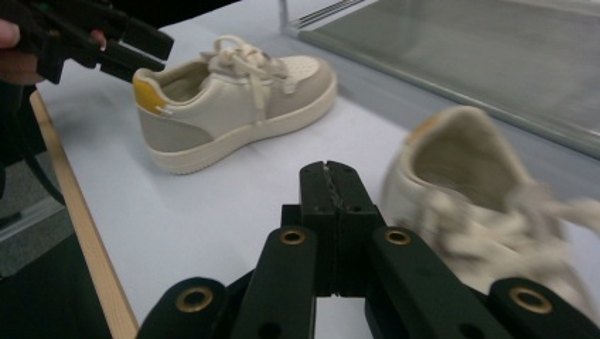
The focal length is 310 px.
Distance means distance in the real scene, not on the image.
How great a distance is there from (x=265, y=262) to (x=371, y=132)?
0.664ft

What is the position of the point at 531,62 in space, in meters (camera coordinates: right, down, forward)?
(0.220, -0.101, 0.290)

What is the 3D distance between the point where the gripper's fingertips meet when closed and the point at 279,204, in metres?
0.10

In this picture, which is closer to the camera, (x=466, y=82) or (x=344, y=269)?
(x=344, y=269)

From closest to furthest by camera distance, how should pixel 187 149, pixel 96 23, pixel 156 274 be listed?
1. pixel 156 274
2. pixel 187 149
3. pixel 96 23

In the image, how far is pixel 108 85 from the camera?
0.35 m

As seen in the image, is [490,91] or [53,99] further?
[53,99]

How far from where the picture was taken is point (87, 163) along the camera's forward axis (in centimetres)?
25.7

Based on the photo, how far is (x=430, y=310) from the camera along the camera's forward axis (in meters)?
0.05

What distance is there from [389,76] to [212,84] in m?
0.17

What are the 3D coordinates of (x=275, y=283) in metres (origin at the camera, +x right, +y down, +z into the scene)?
(-0.004, 0.021, 0.057)

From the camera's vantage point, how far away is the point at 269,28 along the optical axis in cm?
40.6

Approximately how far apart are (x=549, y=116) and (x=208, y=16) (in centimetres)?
44.4

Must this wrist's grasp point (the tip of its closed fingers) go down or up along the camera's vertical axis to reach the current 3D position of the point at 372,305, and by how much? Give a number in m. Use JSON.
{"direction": "down", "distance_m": 0.026}

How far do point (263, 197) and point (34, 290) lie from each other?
24.9 cm

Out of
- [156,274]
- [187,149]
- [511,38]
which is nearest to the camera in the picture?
[156,274]

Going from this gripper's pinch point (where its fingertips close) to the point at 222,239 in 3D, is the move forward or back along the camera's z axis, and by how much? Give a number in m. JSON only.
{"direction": "forward", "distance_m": 0.081}

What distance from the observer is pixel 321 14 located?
41.7 cm

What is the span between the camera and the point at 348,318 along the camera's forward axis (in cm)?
15.5

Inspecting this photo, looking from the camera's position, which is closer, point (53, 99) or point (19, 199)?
point (53, 99)

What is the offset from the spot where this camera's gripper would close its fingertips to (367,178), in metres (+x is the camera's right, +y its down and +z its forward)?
(0.039, 0.000, 0.103)

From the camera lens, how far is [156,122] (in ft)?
0.72

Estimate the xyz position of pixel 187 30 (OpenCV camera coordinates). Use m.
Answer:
(-0.158, -0.196, 0.432)

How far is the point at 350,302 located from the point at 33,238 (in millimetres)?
1355

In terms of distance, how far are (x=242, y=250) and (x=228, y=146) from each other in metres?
0.09

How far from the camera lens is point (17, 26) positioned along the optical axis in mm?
195

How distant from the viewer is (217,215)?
207 mm
